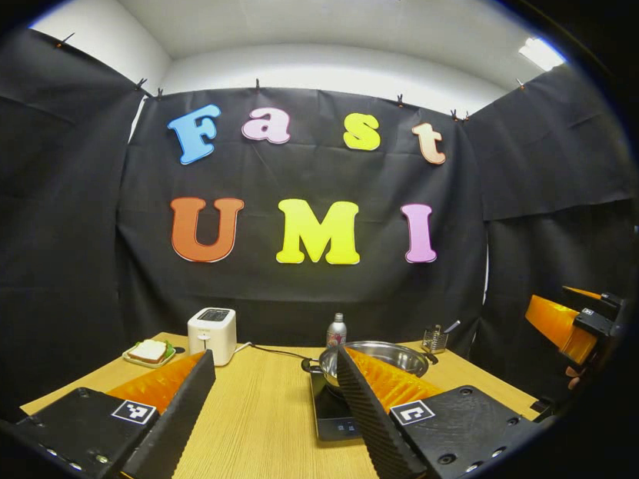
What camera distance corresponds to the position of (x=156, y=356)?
48.6 centimetres

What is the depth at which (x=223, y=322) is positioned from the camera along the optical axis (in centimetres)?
62.0

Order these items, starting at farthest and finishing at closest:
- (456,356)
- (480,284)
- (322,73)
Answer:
(322,73), (480,284), (456,356)

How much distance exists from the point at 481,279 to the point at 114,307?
1.641m

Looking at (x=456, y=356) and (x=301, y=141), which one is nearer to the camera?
(x=456, y=356)

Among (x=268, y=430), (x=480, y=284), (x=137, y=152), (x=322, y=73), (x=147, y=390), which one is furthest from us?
(x=322, y=73)

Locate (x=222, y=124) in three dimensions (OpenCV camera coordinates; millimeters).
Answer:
(-428, -621, 969)

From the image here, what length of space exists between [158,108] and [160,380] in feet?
4.588

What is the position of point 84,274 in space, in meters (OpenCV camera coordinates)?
(-0.851, 0.140, 0.582)

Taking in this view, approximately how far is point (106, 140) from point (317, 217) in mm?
1047

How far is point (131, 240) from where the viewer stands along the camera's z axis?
796 mm

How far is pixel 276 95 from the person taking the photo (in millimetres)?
1054

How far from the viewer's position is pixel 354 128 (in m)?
1.110

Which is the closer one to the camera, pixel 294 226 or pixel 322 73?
pixel 294 226

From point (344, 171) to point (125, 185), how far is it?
3.248ft

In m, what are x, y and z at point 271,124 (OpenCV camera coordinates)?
(-0.206, -0.610, 1.020)

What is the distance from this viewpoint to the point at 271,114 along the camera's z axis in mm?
1024

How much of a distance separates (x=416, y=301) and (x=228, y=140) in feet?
3.838

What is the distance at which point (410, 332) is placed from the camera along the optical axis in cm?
99.5

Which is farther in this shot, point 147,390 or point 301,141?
point 301,141

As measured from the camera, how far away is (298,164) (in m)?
1.027

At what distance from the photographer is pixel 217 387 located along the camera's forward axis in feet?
1.496

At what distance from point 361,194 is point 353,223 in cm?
15.6
